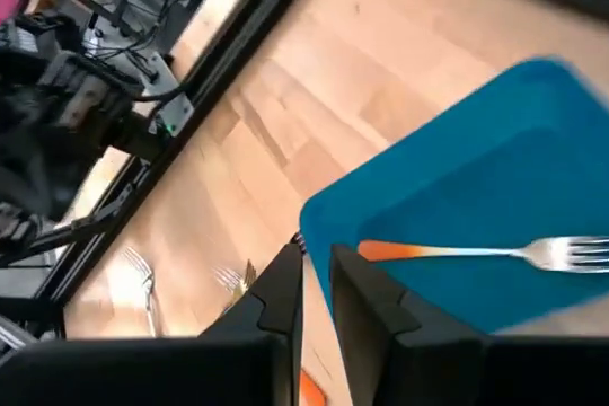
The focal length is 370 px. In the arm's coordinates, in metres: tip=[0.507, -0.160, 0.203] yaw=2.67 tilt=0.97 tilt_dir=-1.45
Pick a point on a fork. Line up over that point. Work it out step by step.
Fork: pixel (583, 254)
Where the gripper would land: (477, 318)
Offset right in the picture ≈ 0.067 m
Offset up in the picture ≈ 0.034 m
Picture right, in the arm's axes = (cos(yaw), sin(yaw)) = (cos(2.67), sin(2.67)) = (-0.891, 0.454)
Picture up, in the arm's axes = (-sin(yaw), cos(yaw)) = (-0.454, -0.891)
Move = offset right × picture right + offset up × picture up = 0.067 × (-0.891, 0.454) + 0.034 × (-0.454, -0.891) = (-0.075, 0.000) m
Target = tip + move = (0.507, -0.160) + (-0.075, 0.000) = (0.432, -0.160) m
Length of the move = √((-0.075)² + 0.000²) = 0.075 m
Lined up before moving (within 0.02 m)? 0.075 ≥ 0.02, so no
